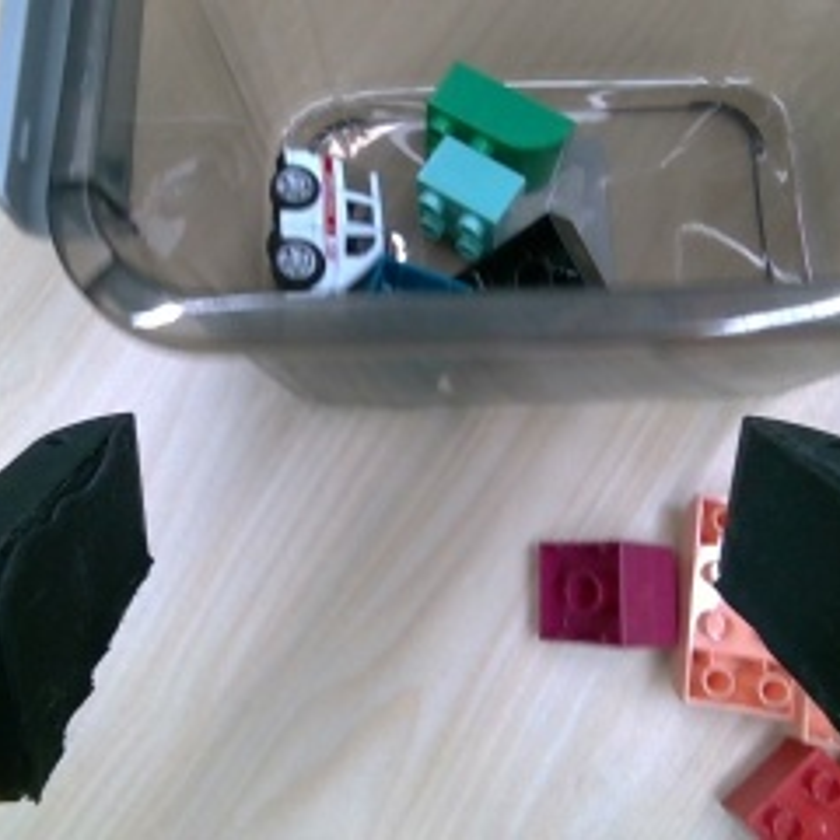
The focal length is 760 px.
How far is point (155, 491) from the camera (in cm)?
27.5
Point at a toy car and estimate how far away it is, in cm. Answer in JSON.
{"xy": [323, 250], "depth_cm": 24.2}
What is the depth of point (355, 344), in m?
0.14
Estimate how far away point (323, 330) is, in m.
0.14
